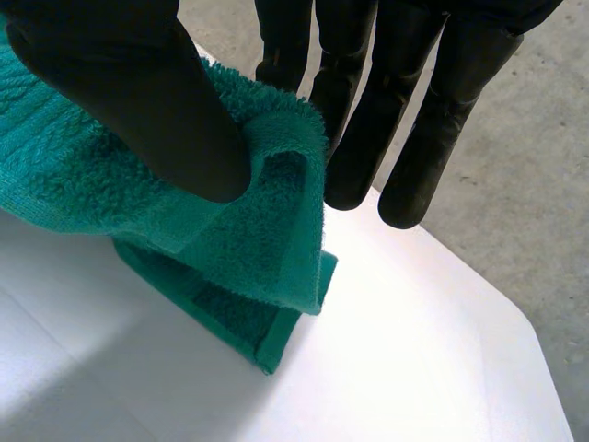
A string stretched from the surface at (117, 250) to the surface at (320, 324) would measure 16 centimetres.
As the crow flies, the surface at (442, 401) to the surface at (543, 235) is 40 centimetres.
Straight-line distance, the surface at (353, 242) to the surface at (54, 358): 32 centimetres.
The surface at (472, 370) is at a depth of 36 centimetres.
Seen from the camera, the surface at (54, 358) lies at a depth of 16 centimetres.
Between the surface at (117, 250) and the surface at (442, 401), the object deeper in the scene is the surface at (442, 401).
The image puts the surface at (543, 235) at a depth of 57 centimetres.
